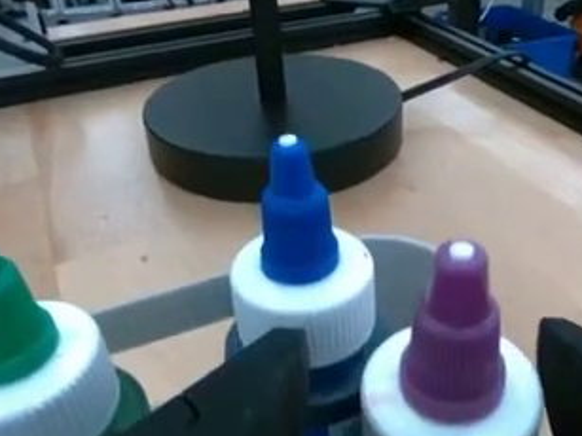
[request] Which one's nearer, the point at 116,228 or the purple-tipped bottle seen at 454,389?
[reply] purple-tipped bottle seen at 454,389
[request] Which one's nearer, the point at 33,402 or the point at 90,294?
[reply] point at 33,402
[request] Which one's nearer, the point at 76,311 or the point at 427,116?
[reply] point at 76,311
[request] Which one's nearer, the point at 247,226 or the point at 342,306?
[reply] point at 342,306
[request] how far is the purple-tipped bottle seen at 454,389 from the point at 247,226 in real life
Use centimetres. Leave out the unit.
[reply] 22.9
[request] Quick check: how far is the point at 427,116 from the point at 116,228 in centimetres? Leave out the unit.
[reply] 20.5
